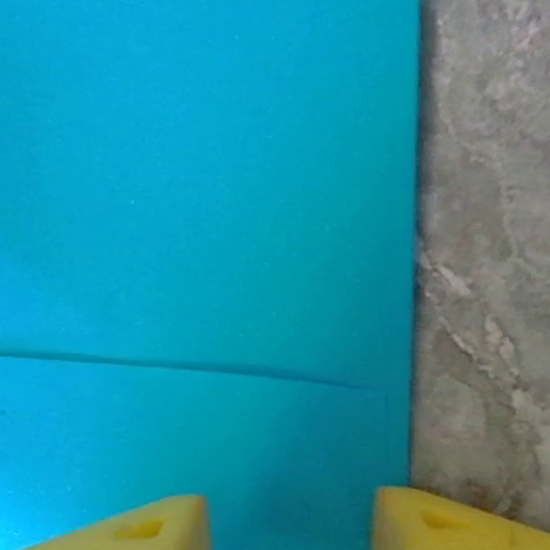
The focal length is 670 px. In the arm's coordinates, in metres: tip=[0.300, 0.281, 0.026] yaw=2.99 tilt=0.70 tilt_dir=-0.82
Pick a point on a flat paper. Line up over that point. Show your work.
Flat paper: pixel (131, 168)
Going straight down, the gripper lands at: (318, 508)
Offset right in the image ≈ -0.030 m
Offset up in the image ≈ 0.053 m
Image right, in the arm's axes = (cos(yaw), sin(yaw)) = (cos(2.99), sin(2.99)) = (-0.989, 0.151)
Image up, in the arm's axes = (-sin(yaw), cos(yaw)) = (-0.151, -0.989)
Move = offset right * image right + offset up * image up = -0.030 * (-0.989, 0.151) + 0.053 * (-0.151, -0.989) = (0.022, -0.057) m
Target = tip + move = (0.300, 0.281) + (0.022, -0.057) = (0.322, 0.224) m
Distance to move = sqrt(0.022^2 + (-0.057)^2) = 0.061 m
Lined up before moving (within 0.02 m)? 0.061 >= 0.02, so no
